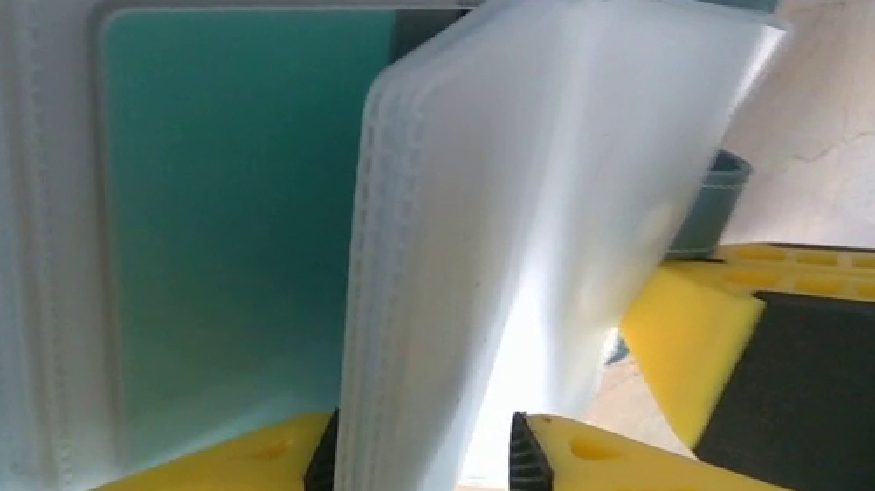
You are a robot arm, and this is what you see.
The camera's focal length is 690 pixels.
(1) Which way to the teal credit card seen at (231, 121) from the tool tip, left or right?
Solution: left
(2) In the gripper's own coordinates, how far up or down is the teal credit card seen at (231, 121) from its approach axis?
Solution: up: 4.4 cm
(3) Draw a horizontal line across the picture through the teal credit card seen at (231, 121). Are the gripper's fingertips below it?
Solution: yes
